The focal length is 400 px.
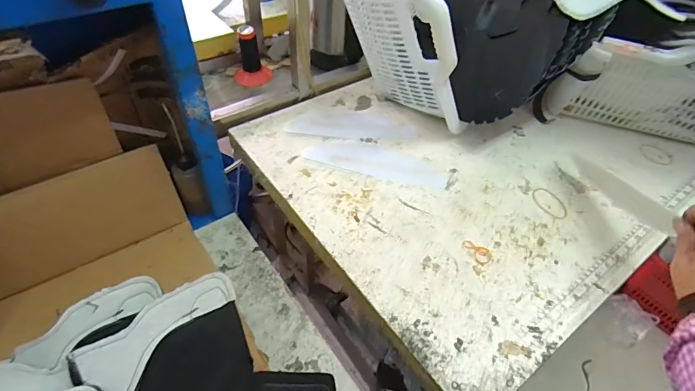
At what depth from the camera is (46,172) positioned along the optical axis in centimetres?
48.7

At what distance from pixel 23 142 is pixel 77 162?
0.193ft

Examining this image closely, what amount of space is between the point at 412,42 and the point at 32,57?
44.5 cm

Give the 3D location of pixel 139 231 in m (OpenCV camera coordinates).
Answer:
(-0.299, 0.052, 0.572)

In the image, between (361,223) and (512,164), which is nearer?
(361,223)

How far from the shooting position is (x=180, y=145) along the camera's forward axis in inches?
21.73

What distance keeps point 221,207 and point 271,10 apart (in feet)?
1.555

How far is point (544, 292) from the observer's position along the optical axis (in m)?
0.481

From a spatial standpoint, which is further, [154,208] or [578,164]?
[578,164]

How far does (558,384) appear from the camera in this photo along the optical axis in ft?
3.724

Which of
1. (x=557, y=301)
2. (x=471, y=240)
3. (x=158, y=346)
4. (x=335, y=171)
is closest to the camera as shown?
(x=158, y=346)

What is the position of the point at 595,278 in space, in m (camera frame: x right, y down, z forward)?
(0.312, 0.105, 0.502)

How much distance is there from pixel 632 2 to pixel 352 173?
1.557 ft

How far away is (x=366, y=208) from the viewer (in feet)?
1.815

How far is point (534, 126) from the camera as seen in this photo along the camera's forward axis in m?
0.705

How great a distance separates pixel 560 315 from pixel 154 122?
0.579 m

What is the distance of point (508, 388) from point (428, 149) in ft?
1.183

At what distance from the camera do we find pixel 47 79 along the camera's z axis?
41.4 centimetres

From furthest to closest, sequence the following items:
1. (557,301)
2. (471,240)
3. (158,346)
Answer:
(471,240) > (557,301) > (158,346)

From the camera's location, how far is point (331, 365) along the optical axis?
48.0cm

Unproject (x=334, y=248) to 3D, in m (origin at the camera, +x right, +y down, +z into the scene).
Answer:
(-0.016, 0.068, 0.506)

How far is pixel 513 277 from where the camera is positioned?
494 millimetres

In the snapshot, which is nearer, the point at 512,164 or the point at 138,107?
the point at 138,107
